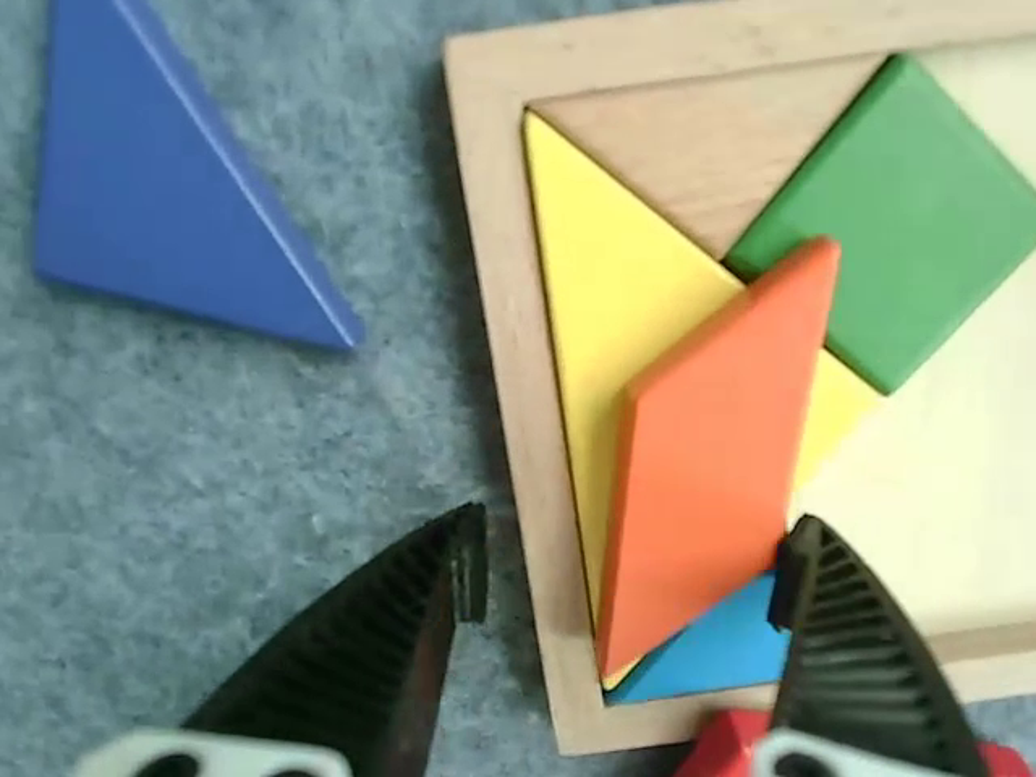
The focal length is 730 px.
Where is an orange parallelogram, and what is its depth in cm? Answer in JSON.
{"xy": [713, 455], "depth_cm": 10.8}
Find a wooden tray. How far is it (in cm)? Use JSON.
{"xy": [488, 243], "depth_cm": 10.4}
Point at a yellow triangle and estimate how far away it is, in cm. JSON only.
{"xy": [607, 275], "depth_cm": 10.5}
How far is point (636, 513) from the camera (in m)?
0.11
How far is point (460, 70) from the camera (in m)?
0.10
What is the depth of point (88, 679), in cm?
13.3
